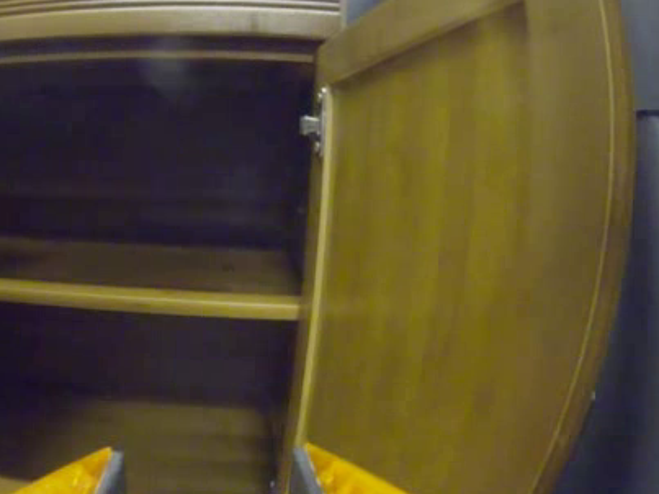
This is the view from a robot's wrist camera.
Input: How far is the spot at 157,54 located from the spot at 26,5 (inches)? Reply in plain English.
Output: The spot at 157,54 and the spot at 26,5 are 4.8 in apart.
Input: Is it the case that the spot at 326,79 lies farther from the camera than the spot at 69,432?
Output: No
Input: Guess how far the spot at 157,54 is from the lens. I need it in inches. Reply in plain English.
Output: From where the picture was taken, the spot at 157,54 is about 14.1 in away.
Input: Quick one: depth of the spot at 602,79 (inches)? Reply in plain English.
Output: The distance between the lens and the spot at 602,79 is 5.0 in.
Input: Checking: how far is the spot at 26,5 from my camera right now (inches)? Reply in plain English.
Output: From where the picture was taken, the spot at 26,5 is about 12.7 in away.
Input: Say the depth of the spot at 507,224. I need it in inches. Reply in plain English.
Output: The depth at the spot at 507,224 is 7.1 in.
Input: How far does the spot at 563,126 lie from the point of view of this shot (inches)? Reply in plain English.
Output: Along the camera's viewing axis, the spot at 563,126 is 5.8 in out.
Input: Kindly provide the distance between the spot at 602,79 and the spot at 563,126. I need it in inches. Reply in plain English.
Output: The vector from the spot at 602,79 to the spot at 563,126 has a length of 0.9 in.
